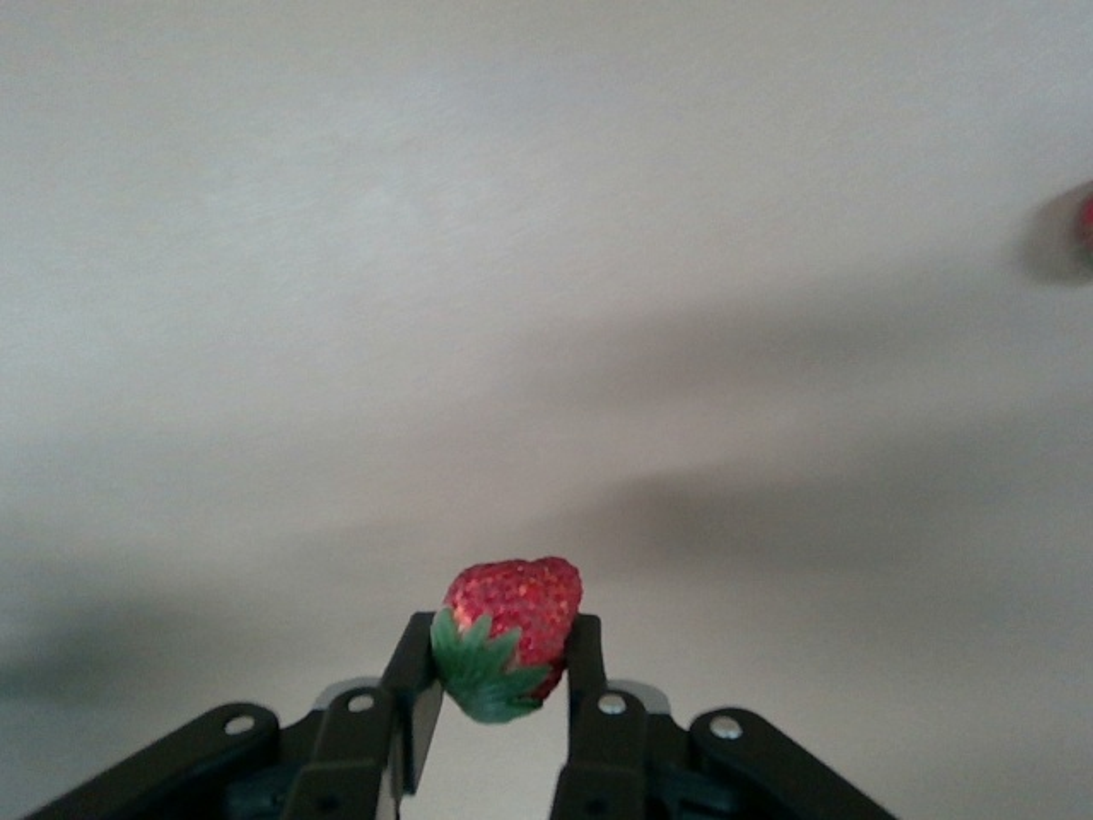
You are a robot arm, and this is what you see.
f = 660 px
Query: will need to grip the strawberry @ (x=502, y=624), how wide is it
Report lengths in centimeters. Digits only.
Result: 2.8
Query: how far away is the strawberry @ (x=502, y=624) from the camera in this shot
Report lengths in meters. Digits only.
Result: 0.134
